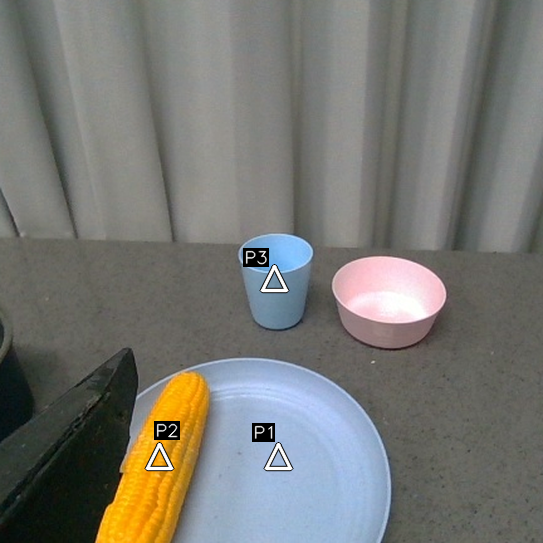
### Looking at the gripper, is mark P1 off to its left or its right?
left

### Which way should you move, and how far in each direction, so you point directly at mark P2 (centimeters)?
10.0 to the left and 22.8 down

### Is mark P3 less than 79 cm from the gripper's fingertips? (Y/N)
Y

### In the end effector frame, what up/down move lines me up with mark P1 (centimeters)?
27.2 down

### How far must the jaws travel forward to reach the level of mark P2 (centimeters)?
15.1

